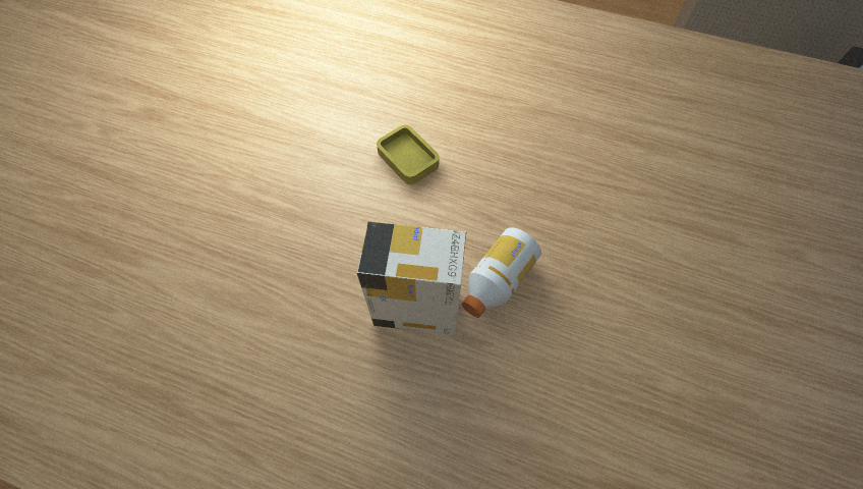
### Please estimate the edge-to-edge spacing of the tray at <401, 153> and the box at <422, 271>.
6.8 inches.

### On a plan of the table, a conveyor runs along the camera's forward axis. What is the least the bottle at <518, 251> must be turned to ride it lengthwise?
38°.

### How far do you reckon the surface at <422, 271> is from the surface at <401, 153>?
13.2 inches.

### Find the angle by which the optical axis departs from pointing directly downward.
28°.

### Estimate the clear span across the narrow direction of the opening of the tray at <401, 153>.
2.1 inches.

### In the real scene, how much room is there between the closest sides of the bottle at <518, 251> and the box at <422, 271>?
0.2 inches.

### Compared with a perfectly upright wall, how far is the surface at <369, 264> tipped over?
90°.

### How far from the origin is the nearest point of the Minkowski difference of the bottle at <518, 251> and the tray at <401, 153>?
6.5 inches.

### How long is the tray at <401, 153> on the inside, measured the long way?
3.2 inches.

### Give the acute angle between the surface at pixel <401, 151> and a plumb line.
90°.

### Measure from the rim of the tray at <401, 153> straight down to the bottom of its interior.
0.6 inches.

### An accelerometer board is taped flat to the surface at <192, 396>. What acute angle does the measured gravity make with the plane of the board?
90°.

